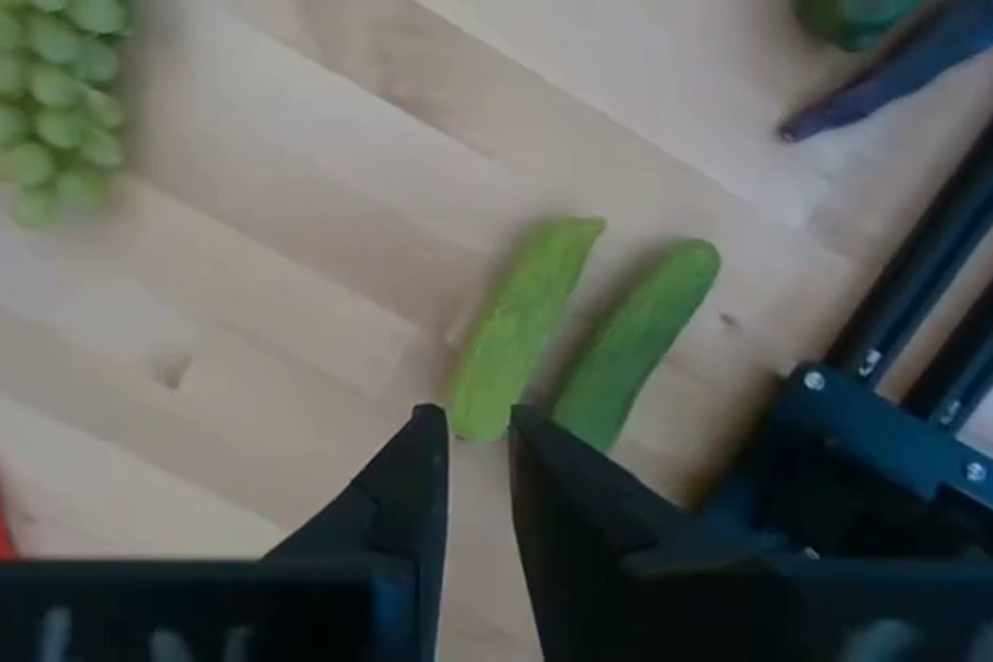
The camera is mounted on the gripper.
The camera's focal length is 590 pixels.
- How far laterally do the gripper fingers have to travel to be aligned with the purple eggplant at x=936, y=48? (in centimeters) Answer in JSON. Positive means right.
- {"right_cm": 22.0}
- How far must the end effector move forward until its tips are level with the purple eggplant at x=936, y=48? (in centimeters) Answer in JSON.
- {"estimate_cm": 19.7}
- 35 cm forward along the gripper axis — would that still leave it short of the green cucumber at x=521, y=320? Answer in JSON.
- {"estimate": false}
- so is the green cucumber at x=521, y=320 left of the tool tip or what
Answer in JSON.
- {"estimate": false}
